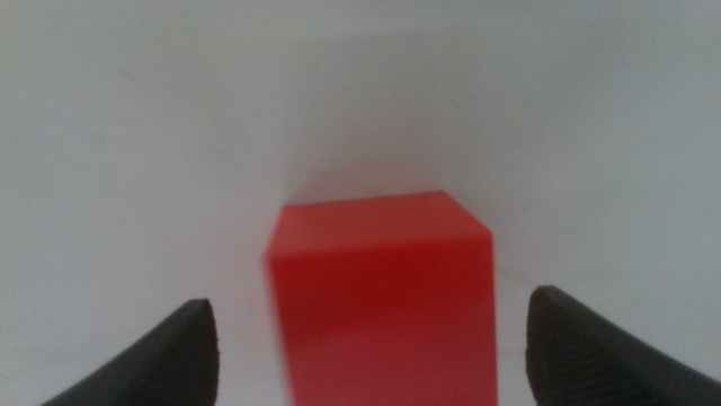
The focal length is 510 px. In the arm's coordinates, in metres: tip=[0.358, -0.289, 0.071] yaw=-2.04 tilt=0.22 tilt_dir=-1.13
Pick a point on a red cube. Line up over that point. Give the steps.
Red cube: pixel (383, 299)
Spot straight below the gripper: (375, 332)
Error right in the picture ≈ 0.003 m
Error up in the picture ≈ 0.008 m
Picture right, in the arm's axes = (cos(yaw), sin(yaw)) = (cos(-2.04), sin(-2.04)) = (-0.452, -0.892)
Picture up, in the arm's axes = (-sin(yaw), cos(yaw)) = (0.892, -0.452)
Move = error right × picture right + error up × picture up = 0.003 × (-0.452, -0.892) + 0.008 × (0.892, -0.452) = (0.006, -0.006) m
Goal = tip + move = (0.358, -0.289) + (0.006, -0.006) = (0.364, -0.295) m
Distance to move = √(0.006² + (-0.006)²) = 0.008 m
Lined up already (within 0.02 m)? 0.008 < 0.02, so yes
